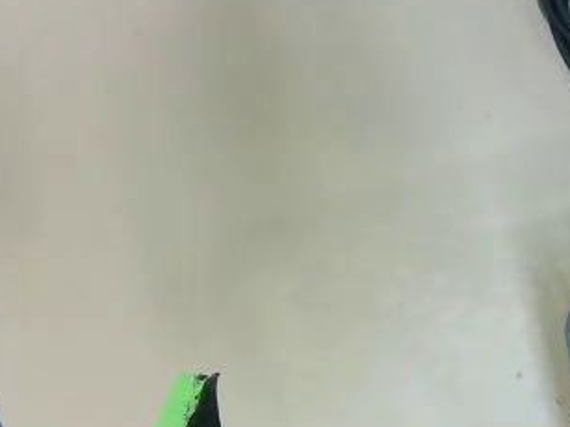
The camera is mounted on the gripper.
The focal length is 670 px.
The point at (372,297) sits 0.32 metres from the camera.
The segment joining the point at (69,127) and the point at (247,194) has a length of 0.10 metres.
The actual distance between the point at (299,155) and the point at (520,323) is close to 0.14 metres.
The camera sees the point at (299,155) at a depth of 0.32 metres.
